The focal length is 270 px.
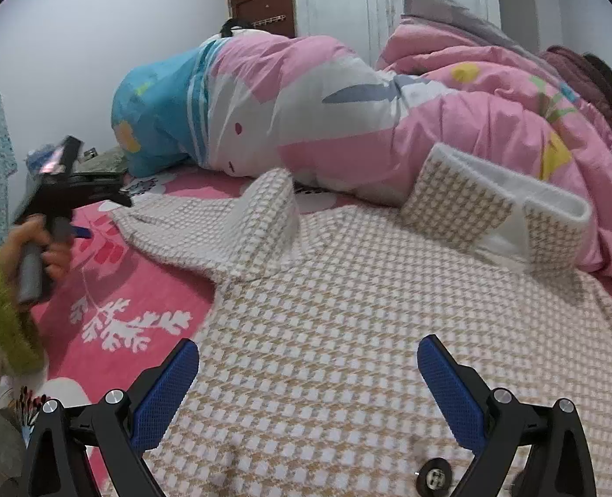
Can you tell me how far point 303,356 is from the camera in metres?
0.18

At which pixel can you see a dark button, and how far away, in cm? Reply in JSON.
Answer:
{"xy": [434, 477], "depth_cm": 9.5}

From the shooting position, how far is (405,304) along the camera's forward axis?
22.0 centimetres

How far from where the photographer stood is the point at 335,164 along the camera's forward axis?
1.208ft

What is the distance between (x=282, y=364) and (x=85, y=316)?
0.832 ft

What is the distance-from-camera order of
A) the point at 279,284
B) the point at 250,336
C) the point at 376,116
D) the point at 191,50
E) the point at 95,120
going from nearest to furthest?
the point at 250,336, the point at 279,284, the point at 376,116, the point at 191,50, the point at 95,120

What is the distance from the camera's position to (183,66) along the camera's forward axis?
1.498ft

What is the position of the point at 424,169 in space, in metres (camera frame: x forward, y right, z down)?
(0.289, 0.139, -0.095)

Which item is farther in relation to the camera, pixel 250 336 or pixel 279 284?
pixel 279 284

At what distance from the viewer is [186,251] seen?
0.28 metres

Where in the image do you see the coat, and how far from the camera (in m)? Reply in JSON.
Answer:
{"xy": [374, 327], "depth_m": 0.200}

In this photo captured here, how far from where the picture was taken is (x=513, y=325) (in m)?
0.19

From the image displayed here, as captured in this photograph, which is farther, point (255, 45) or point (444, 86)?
point (255, 45)

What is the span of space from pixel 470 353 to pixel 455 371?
0.12 m

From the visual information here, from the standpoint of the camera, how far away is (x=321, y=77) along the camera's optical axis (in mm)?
322

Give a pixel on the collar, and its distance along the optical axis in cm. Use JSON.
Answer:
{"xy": [497, 204], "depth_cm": 23.8}

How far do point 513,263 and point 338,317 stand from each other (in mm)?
233

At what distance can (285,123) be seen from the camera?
367 millimetres

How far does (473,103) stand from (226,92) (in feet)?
1.32

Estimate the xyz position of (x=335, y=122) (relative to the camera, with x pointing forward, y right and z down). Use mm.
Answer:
(332, 40, -168)
